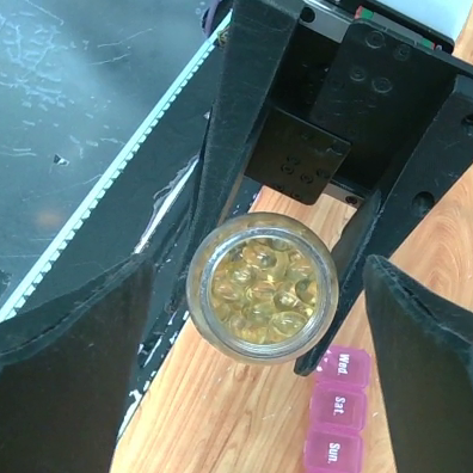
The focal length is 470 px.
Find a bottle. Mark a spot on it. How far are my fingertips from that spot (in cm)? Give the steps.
Where the fingertips would meet: at (257, 268), depth ≈ 14.9 cm
Bottle: at (263, 284), depth ≈ 14.1 cm
Forward = object depth - fingertip depth = 14.1 - 14.9 = -0.8 cm
Right of the fingertips ≈ 0.2 cm
Down from the fingertips ≈ 0.4 cm
Straight-line distance = sqrt(forward^2 + right^2 + down^2) = sqrt((-0.8)^2 + 0.2^2 + 0.4^2) = 0.9 cm
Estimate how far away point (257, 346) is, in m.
0.137
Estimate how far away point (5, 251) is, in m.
0.371
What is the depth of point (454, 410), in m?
0.076
